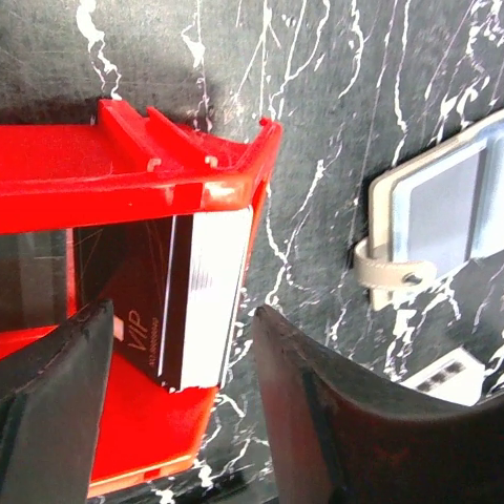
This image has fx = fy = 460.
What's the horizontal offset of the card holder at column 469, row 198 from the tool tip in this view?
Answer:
166mm to the right.
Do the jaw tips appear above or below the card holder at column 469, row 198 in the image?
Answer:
Below.
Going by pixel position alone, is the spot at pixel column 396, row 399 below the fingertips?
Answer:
Yes.
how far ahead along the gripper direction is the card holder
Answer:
About 111mm.
